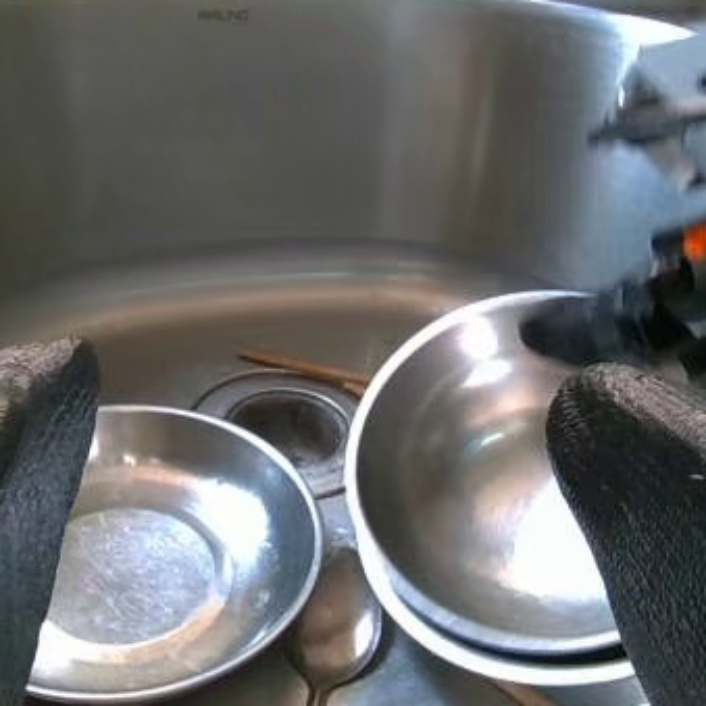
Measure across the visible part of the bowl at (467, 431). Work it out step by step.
Real size ≈ 14.3 cm
Edge pixels: (453, 313), (493, 652)
Size in the image = √((493 - 453)² + (652 - 313)²) = 341 px
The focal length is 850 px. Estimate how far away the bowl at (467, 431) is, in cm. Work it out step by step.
Depth = focal length · real size / size in the image = 850 · 14.3 / 341 = 35.6 cm
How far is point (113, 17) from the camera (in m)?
0.468
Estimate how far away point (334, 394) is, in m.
0.497
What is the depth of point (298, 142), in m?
0.528
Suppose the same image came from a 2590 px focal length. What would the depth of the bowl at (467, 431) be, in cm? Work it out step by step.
Depth = focal length · real size / size in the image = 2590 · 14.3 / 341 = 108.6 cm
